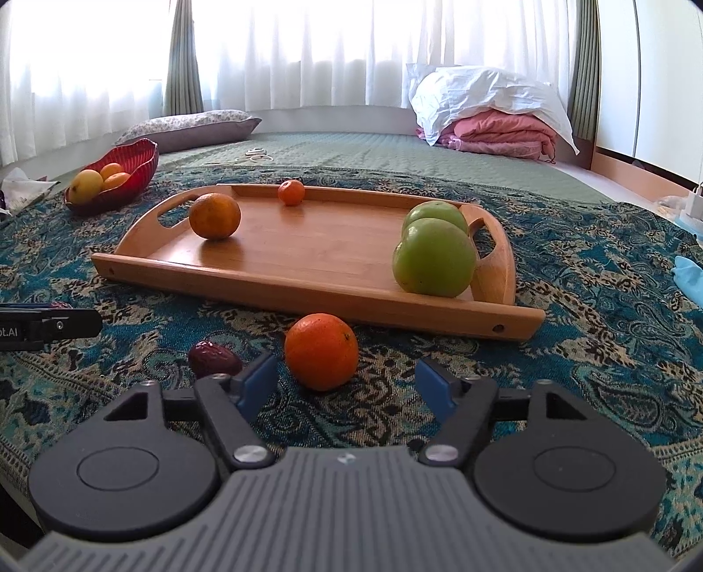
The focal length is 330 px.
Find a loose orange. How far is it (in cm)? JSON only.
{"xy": [321, 351], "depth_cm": 15.3}
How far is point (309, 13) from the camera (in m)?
1.287
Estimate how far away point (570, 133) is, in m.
1.106
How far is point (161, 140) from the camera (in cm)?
116.8
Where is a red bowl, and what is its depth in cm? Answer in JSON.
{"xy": [135, 177], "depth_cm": 46.1}
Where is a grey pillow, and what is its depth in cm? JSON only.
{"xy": [193, 128], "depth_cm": 119.9}
